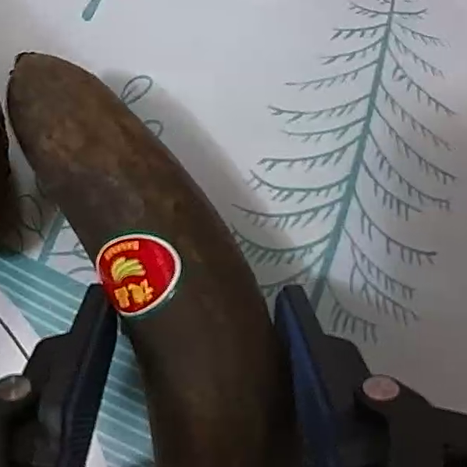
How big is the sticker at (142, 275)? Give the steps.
Physical size ≈ 1.8 cm
Edges: (122, 235), (158, 305)
Size in pixels = √((158 − 122)² + (305 − 235)²) = 79 px
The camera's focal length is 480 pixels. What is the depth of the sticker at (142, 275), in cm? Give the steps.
Distance from the camera = focal length × physical size ÷ size in pixels = 480 × 1.8 ÷ 79 = 10.9 cm
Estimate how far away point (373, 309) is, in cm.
12.4
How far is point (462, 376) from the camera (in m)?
0.113
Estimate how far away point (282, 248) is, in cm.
13.4
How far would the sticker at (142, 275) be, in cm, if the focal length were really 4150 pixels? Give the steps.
Distance from the camera = focal length × physical size ÷ size in pixels = 4150 × 1.8 ÷ 79 = 94.6 cm
